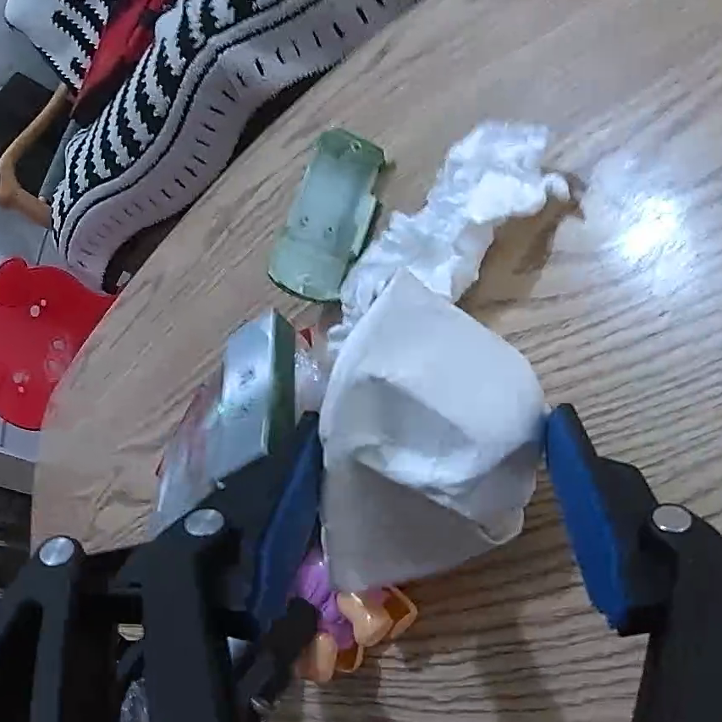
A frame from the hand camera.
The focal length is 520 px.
What width must the gripper clear to close on the tissue at 433,410? Reply in plain English.
Answer:
Something like 5.0cm.
